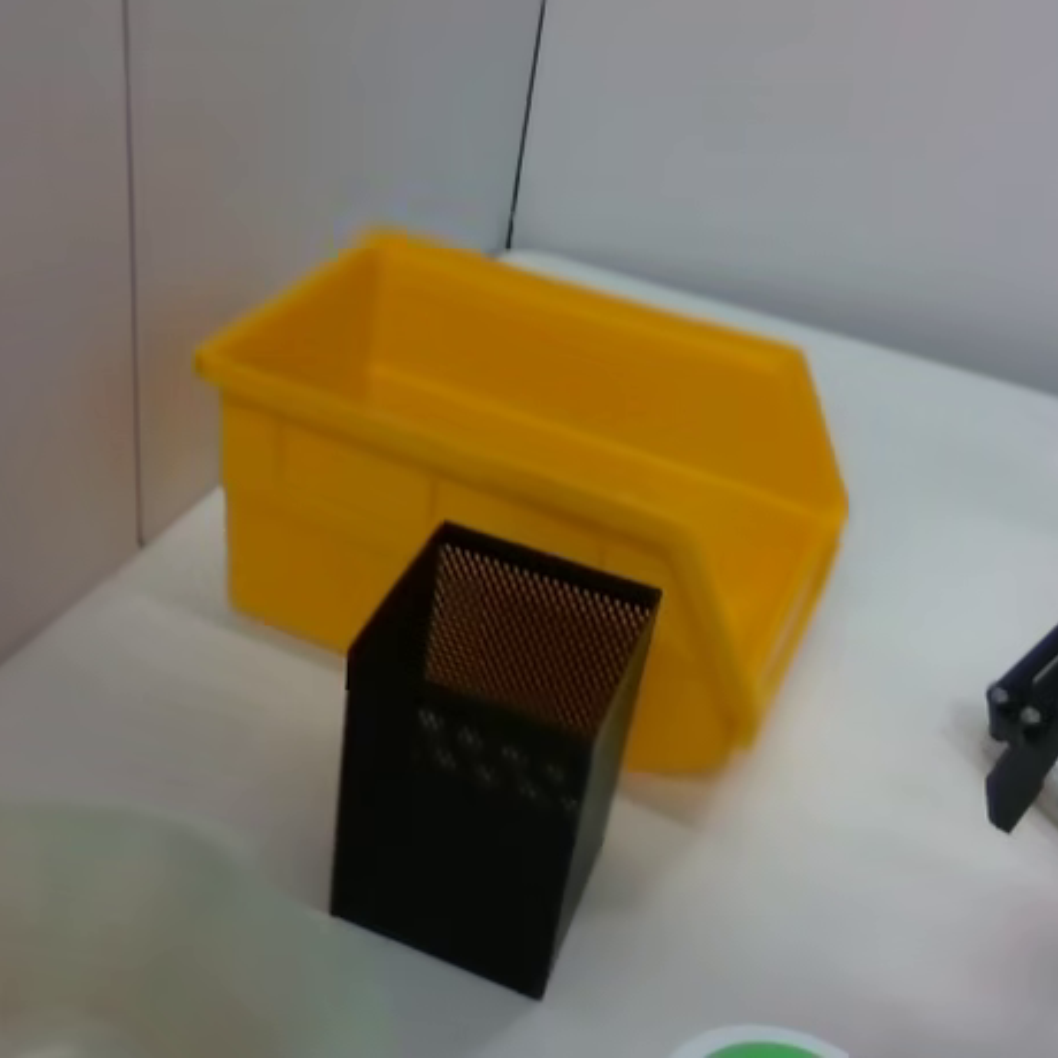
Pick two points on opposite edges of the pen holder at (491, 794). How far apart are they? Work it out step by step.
Real span ≈ 12.8 cm
Opposite edges: (411, 946), (537, 551)
Span in the image = √((537 − 411)² + (946 − 551)²) = 415 px
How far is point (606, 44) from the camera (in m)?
0.818
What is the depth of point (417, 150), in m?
0.720
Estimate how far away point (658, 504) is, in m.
0.574
